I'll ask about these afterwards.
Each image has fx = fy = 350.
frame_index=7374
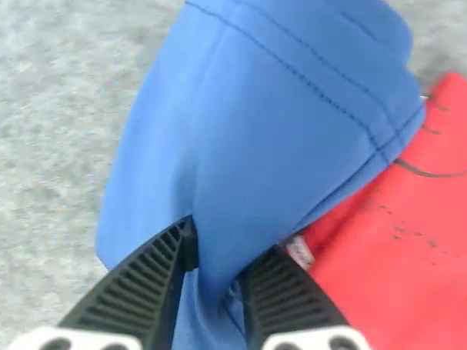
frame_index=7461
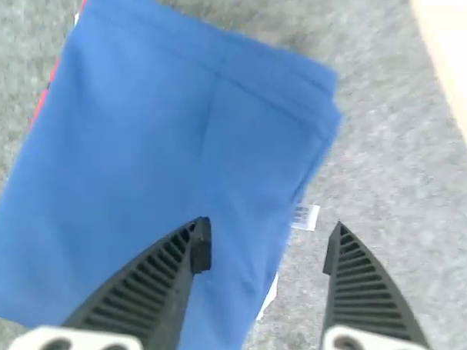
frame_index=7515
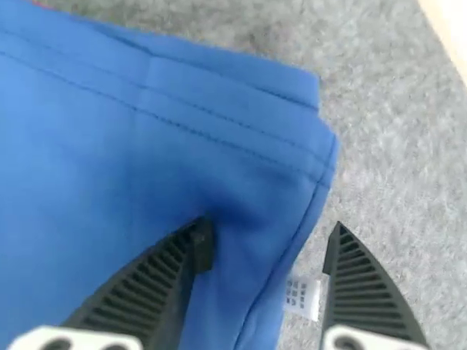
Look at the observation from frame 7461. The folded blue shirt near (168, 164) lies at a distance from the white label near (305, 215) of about 7.7 cm.
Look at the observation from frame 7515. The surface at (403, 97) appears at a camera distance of 20.5 cm.
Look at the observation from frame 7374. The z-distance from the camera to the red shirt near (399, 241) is 20.9 cm.
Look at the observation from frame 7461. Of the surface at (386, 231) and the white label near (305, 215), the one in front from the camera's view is the white label near (305, 215).
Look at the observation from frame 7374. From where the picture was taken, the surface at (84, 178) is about 22.5 cm away.
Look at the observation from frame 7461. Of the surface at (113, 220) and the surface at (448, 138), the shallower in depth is the surface at (113, 220).
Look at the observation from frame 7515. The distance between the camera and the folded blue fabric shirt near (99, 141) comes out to 11.6 cm.
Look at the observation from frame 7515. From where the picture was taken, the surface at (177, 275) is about 10.0 cm away.
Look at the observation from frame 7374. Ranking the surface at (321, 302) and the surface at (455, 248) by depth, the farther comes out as the surface at (455, 248).
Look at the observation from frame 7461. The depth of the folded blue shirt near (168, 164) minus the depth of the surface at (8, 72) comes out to -3.2 cm.
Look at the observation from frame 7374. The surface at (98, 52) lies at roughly 21.9 cm from the camera.
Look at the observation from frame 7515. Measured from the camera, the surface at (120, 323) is 8.3 cm away.
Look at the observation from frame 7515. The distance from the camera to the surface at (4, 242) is 11.7 cm.
